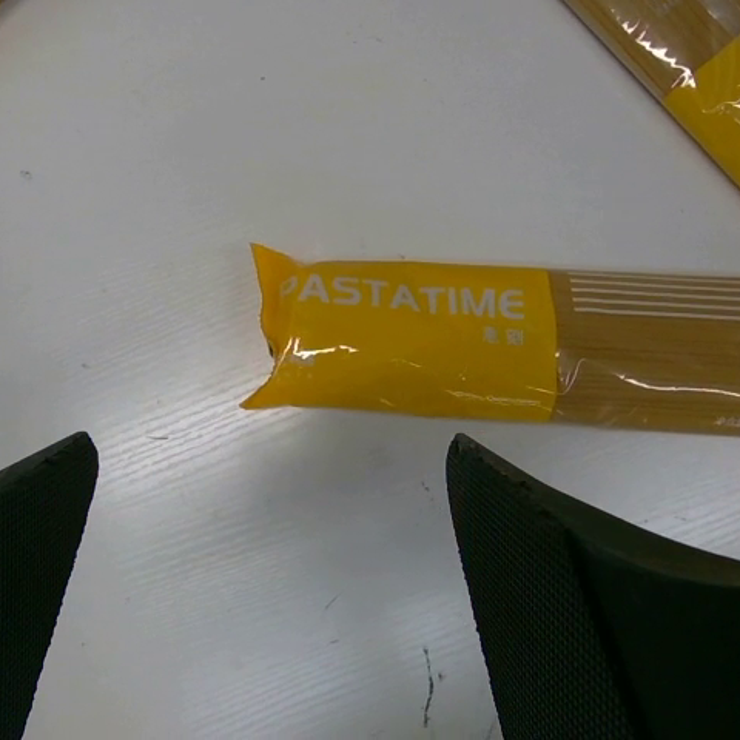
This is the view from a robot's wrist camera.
Estimate how much forward motion is left before the fingertips come level with the yellow packet located at <680, 353>. Use a full sentence.
The approach-axis offset between the TCP and the yellow packet located at <680, 353> is 11.8 centimetres.

How far to the left or right of where the gripper is pointing is the yellow packet located at <680, 353>? Use a full sentence.
Taken left-right from the claw, the yellow packet located at <680, 353> is located 19.9 centimetres right.

